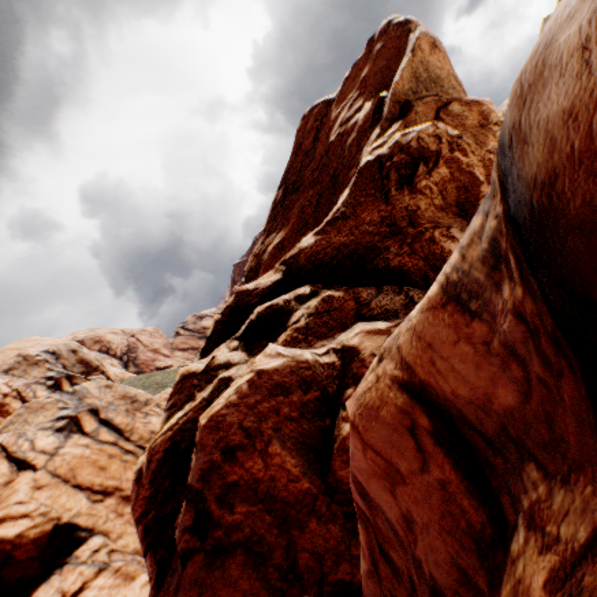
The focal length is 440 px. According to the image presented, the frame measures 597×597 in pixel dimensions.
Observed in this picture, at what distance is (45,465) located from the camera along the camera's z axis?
86.5ft

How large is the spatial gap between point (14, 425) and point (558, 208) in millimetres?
36198

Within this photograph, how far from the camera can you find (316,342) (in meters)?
12.6

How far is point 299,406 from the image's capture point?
1031 cm

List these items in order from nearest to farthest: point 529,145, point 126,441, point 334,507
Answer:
1. point 529,145
2. point 334,507
3. point 126,441

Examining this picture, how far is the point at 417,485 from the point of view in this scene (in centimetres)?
557

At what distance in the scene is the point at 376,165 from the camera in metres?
14.5

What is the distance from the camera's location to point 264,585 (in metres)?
9.32

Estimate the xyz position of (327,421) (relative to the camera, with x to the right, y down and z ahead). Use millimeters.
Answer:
(730, 2976, 10427)

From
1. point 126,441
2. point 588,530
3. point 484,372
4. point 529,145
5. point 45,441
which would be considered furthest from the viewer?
point 126,441

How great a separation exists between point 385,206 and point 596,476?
11931 millimetres

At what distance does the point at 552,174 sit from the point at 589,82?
69 cm

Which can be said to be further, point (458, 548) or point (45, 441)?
point (45, 441)

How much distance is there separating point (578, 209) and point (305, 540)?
8.91m

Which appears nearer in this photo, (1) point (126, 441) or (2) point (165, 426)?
(2) point (165, 426)

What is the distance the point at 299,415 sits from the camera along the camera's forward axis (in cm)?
1026

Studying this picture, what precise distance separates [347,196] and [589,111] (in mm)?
12086

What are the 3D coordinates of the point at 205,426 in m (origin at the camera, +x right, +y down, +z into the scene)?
(-2.04, 2.89, 9.88)

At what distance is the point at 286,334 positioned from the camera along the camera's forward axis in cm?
1307

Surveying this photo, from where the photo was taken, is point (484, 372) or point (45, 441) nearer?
point (484, 372)

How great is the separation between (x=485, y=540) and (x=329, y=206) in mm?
16744

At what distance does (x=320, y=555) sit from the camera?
9.30 m

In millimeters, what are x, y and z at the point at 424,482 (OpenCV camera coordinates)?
(1646, 2395, 5480)
